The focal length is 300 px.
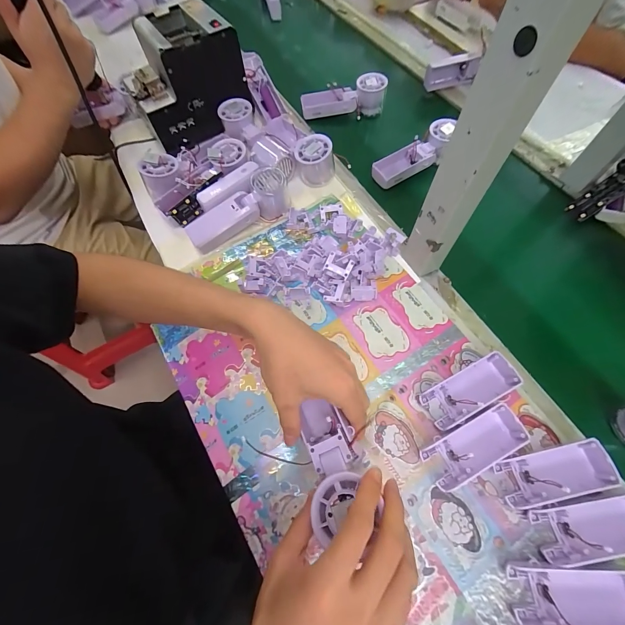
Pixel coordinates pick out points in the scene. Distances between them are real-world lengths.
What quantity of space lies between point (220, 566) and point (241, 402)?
0.215 metres

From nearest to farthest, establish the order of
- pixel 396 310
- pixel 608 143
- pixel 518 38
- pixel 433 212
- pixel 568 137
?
pixel 518 38, pixel 433 212, pixel 396 310, pixel 608 143, pixel 568 137

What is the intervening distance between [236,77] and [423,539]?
2.344 feet

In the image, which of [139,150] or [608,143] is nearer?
[608,143]

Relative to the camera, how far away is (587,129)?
55.9 centimetres

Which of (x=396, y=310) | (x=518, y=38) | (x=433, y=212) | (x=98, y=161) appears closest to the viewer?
(x=518, y=38)

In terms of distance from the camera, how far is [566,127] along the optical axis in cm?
59.0

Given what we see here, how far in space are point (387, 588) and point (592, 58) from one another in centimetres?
104.7

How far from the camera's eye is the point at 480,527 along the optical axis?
0.988ft

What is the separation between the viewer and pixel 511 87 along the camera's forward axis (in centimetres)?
21.6

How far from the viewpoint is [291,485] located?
32.2cm

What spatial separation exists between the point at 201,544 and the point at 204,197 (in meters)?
0.471

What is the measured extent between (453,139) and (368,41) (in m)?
0.687

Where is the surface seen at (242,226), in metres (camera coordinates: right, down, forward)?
(-0.106, -0.130, 0.454)

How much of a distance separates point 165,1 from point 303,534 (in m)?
1.284

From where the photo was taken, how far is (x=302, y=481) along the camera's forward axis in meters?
0.323

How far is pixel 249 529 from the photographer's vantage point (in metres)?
0.317

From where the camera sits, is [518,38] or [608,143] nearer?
[518,38]

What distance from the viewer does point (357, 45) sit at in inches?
29.72

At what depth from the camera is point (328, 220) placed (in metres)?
0.453

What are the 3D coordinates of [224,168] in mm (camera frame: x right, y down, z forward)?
(-135, -222, 461)

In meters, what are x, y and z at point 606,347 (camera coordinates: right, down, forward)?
(0.497, 0.060, 0.507)
